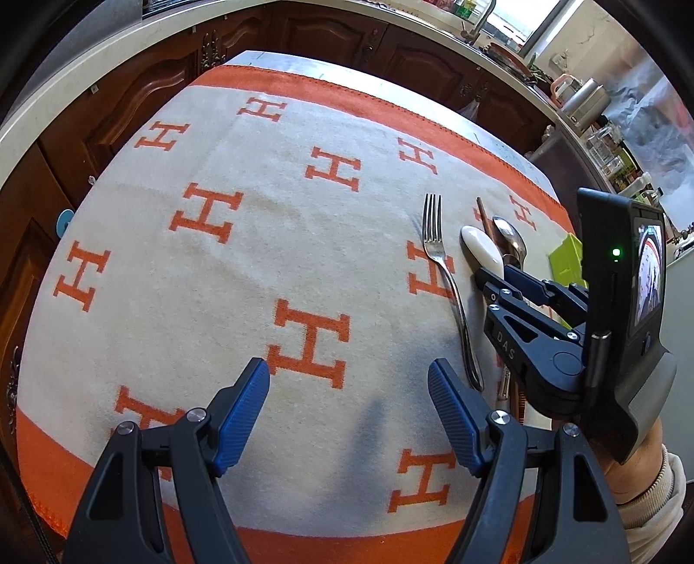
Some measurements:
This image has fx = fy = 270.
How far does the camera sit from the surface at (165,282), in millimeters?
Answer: about 137mm
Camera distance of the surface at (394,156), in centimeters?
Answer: about 24.3cm
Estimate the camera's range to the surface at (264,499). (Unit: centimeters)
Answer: about 11.0cm
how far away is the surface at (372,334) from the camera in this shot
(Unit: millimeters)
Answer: about 166mm
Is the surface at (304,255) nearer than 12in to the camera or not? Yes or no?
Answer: yes
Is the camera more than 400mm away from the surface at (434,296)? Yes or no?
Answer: no
